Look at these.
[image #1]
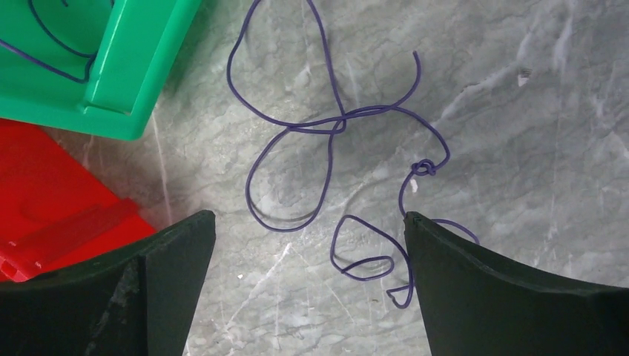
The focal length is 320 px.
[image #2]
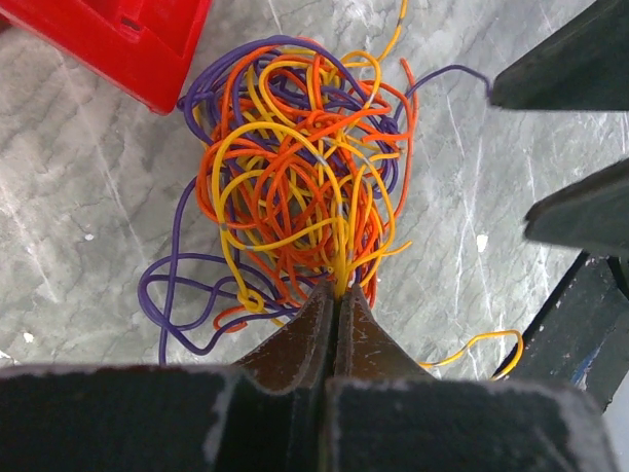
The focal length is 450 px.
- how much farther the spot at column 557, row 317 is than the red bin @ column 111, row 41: 17 centimetres.
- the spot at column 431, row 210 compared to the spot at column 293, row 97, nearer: The spot at column 293, row 97.
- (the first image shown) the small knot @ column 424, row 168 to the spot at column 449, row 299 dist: 9 centimetres.
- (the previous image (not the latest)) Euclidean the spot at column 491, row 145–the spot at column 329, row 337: 16 centimetres.
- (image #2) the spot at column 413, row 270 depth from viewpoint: 22 centimetres.
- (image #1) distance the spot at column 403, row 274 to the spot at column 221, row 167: 13 centimetres.
